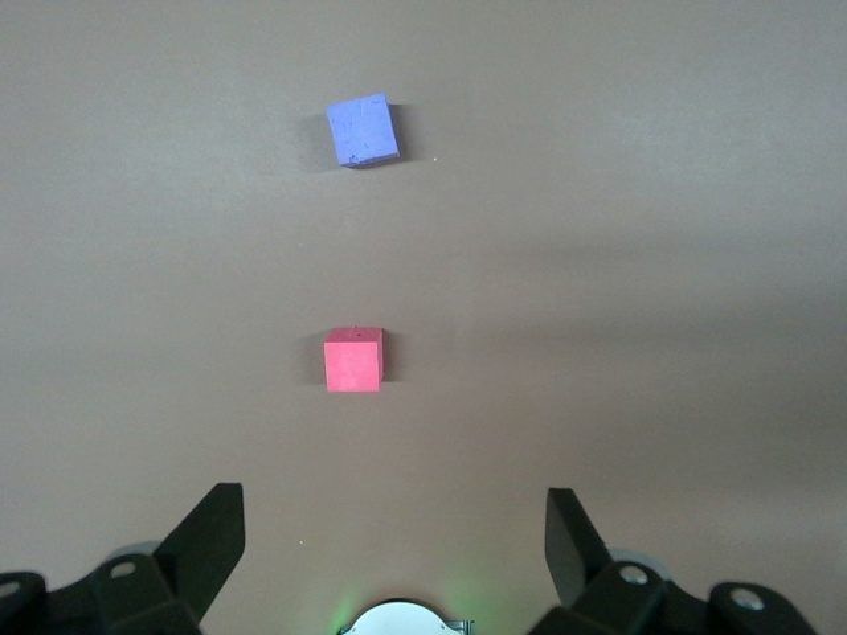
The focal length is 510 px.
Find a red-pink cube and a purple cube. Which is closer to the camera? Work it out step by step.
Red-pink cube: pixel (352, 360), depth ≈ 57.6 cm
Purple cube: pixel (363, 131), depth ≈ 51.7 cm
Depths: 51.7 < 57.6
Closer: purple cube
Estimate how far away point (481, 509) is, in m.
0.69
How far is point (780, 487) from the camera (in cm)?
68.4
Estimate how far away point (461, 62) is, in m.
0.55
